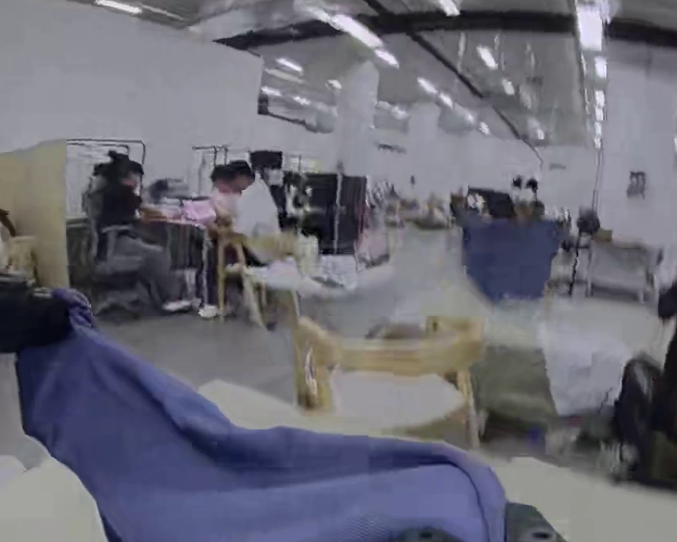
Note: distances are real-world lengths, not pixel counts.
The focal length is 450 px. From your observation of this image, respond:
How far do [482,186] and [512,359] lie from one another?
6.686 m

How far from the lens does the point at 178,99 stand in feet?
18.513

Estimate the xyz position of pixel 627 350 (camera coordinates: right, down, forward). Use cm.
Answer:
(127.8, 35.3, 168.2)

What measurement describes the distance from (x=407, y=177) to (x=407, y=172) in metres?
0.107

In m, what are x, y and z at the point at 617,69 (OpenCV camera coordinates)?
(3.745, -3.082, 5.178)

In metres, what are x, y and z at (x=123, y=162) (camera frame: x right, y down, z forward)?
(-2.004, -0.972, 3.823)

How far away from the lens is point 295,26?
728.3 centimetres

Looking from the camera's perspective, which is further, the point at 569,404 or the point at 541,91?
the point at 541,91

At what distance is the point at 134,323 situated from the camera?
347.4cm

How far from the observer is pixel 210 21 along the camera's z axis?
8.117 metres

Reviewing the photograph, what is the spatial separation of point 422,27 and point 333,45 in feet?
9.768

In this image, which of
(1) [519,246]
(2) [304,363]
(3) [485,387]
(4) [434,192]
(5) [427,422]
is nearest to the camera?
(5) [427,422]

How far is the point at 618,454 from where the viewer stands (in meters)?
1.579

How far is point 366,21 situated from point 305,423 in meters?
6.545

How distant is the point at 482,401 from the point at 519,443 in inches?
10.72

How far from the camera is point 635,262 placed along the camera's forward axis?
5178mm

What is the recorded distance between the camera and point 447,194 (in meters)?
8.237

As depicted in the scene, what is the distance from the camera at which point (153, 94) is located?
5297 mm

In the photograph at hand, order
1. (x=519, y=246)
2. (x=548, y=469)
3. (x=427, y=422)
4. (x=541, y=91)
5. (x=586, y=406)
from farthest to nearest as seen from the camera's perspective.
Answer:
(x=541, y=91) → (x=519, y=246) → (x=586, y=406) → (x=427, y=422) → (x=548, y=469)

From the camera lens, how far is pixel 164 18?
8.182m

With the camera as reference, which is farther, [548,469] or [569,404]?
[569,404]

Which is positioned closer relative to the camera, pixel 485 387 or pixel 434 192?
pixel 485 387

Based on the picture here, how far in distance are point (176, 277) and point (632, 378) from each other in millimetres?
3571
